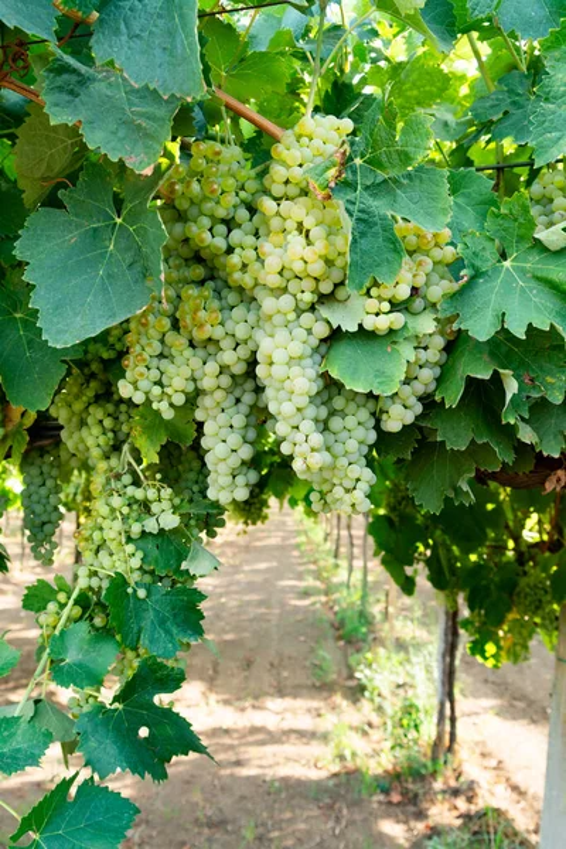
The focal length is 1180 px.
So how long's the vine leaf at column 389, row 191? Answer in a sentence.
It comes to about 5.4 inches.
I want to know how far the white grape cluster at column 229, row 437 is from the camera. Tell me briefly.
Roughly 39.1 inches from the viewpoint.
Report the point-to-point distance between the vine leaf at column 389, row 191 and the white grape cluster at column 229, row 437. Tell me briefly.
Estimated: 9.7 inches.
